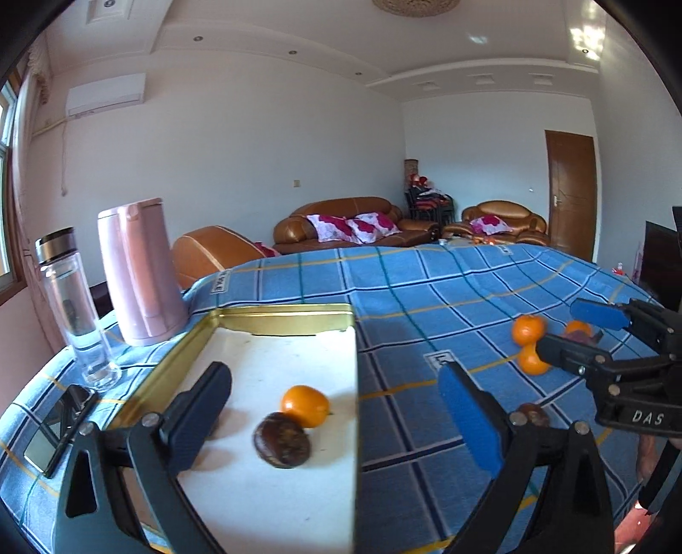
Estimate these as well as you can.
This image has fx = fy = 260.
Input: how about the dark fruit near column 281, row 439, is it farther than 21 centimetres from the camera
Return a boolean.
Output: false
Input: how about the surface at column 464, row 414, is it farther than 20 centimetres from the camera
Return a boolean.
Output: false
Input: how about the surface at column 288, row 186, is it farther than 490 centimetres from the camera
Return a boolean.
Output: false
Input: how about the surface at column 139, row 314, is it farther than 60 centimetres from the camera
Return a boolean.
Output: false
